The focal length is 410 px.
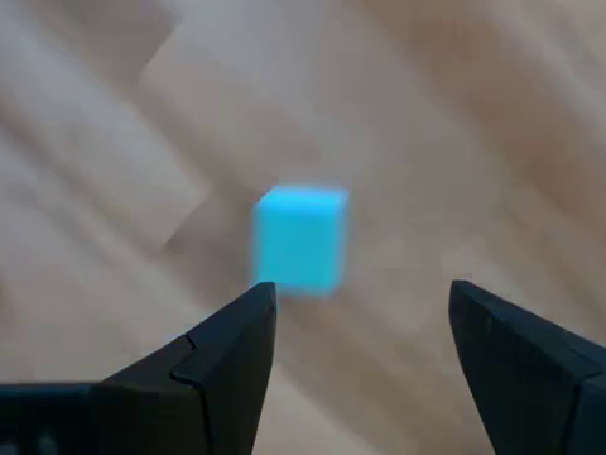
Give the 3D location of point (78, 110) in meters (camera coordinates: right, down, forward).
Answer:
(-0.091, -0.047, 0.172)

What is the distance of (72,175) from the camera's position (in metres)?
0.179

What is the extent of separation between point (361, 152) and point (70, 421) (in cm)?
14.2

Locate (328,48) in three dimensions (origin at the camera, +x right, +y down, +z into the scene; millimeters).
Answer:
(10, -68, 155)

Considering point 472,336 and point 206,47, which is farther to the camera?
point 206,47

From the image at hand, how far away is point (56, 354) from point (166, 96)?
0.135 meters

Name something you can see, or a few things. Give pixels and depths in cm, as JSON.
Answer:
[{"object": "small teal cube", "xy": [299, 238], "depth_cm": 14.5}]

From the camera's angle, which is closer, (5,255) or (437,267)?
(437,267)

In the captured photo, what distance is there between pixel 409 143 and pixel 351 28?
0.048 metres

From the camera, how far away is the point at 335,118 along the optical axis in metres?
0.162

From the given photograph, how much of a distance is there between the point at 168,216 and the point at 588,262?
179mm

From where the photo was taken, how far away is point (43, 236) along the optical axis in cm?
18.8

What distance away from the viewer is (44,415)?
3.8cm

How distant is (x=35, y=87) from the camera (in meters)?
0.172

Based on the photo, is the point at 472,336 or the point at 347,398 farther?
the point at 347,398

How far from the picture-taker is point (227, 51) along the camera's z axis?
160 millimetres

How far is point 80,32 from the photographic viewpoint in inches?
6.47

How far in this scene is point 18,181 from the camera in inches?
7.20
